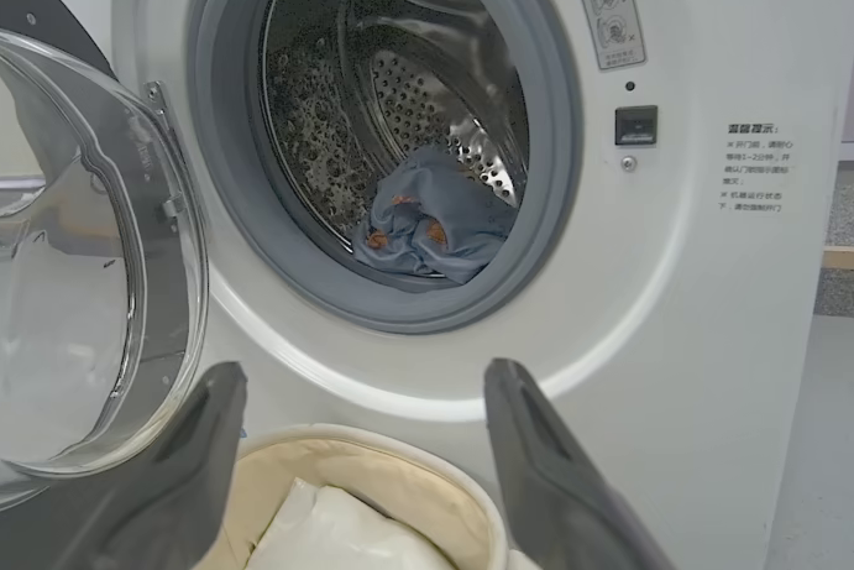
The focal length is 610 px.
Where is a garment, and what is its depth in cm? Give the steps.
Position in the image: (435, 226)
Edge pixels: (410, 274), (464, 169)
Span in the image = √((464 - 410)² + (274 - 169)²) = 118 px
Actual span ≈ 10.9 cm
Depth = focal length · actual span / span in the image = 610 · 10.9 / 118 = 56.3 cm
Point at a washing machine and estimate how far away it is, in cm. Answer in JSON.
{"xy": [451, 12], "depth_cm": 70.0}
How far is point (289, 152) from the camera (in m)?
0.625
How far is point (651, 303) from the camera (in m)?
0.384
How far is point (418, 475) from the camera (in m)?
0.550
